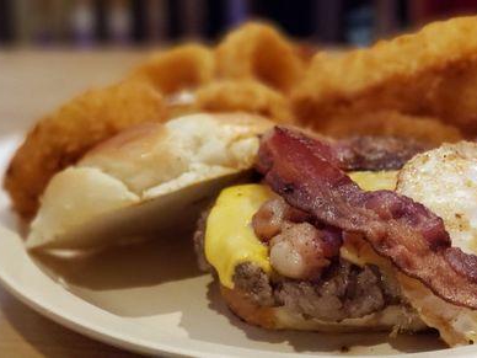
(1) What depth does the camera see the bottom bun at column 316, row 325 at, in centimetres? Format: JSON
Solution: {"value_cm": 52.9}
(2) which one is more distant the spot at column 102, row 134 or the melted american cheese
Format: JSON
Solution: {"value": "spot at column 102, row 134"}
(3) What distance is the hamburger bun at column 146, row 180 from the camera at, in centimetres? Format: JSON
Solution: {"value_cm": 57.8}
